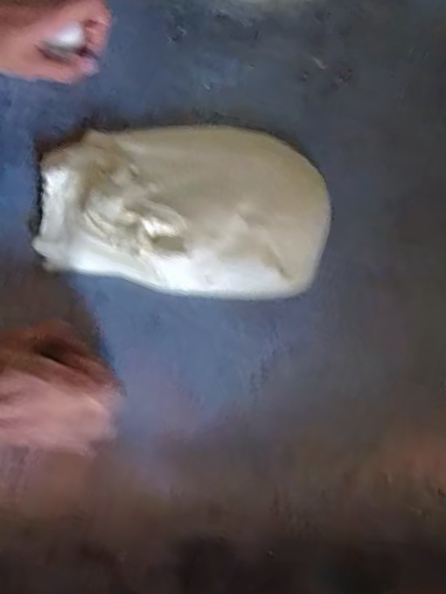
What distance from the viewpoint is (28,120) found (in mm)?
474

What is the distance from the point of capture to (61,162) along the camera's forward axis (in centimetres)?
45.9

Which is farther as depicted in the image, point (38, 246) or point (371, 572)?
point (371, 572)

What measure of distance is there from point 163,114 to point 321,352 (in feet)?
0.781

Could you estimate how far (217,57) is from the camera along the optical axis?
49.7cm

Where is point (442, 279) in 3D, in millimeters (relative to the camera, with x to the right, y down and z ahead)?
(184, -21, 535)

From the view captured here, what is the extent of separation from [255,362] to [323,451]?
0.082 meters

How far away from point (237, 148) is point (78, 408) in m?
0.230

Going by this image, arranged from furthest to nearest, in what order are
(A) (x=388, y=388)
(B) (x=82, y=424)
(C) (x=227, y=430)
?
1. (A) (x=388, y=388)
2. (C) (x=227, y=430)
3. (B) (x=82, y=424)

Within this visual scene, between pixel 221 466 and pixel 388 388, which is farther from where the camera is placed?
pixel 388 388

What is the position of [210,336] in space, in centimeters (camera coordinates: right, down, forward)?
(-1.2, 2.7, 49.5)

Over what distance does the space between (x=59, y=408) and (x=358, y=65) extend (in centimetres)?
37.4

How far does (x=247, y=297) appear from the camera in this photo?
1.621 feet

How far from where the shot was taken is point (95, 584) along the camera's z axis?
49.2 cm

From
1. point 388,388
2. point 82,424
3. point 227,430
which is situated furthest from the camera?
point 388,388

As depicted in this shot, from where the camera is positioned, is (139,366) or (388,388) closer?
(139,366)

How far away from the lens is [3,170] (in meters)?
0.470

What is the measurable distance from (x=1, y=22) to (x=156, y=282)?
0.239 m

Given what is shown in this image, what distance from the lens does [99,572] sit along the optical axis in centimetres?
49.5

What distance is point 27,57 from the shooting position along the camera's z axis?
0.433 m

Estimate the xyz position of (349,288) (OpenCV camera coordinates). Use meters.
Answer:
(0.103, -0.012, 0.519)

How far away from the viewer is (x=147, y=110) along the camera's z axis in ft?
1.617

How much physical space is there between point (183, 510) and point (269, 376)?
0.396 ft
